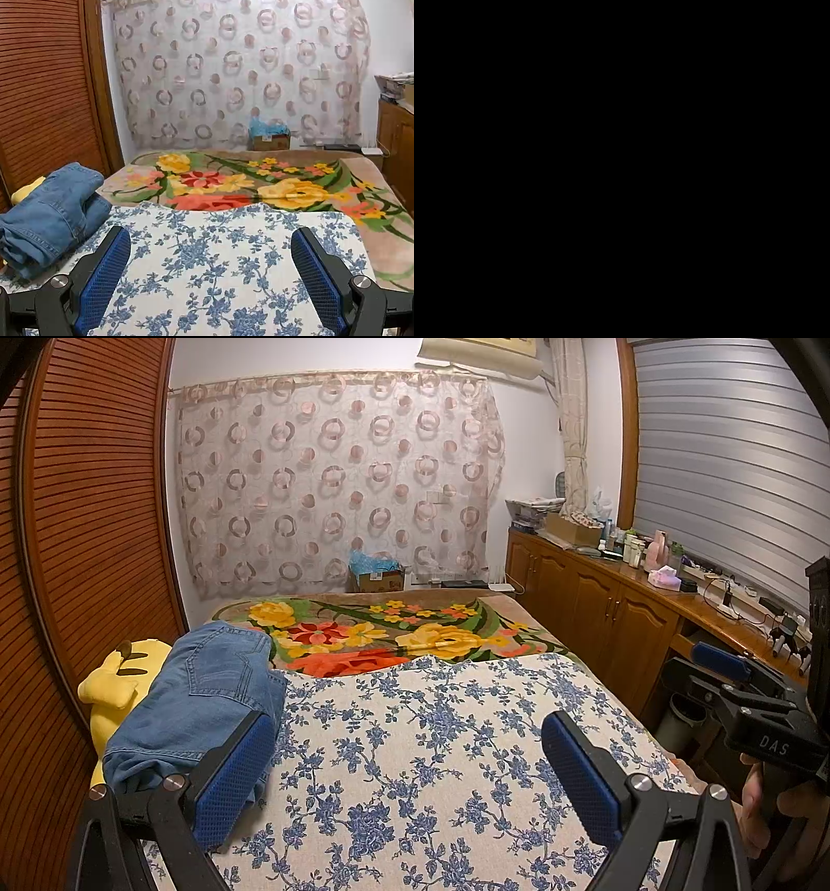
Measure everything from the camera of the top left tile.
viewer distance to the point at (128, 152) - 248 cm.
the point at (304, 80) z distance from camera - 185 cm.
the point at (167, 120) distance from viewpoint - 224 cm.
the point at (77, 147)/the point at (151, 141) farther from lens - The point at (151, 141).
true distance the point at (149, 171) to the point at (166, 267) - 103 cm.
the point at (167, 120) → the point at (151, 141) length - 27 cm.
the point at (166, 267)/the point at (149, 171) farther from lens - The point at (149, 171).
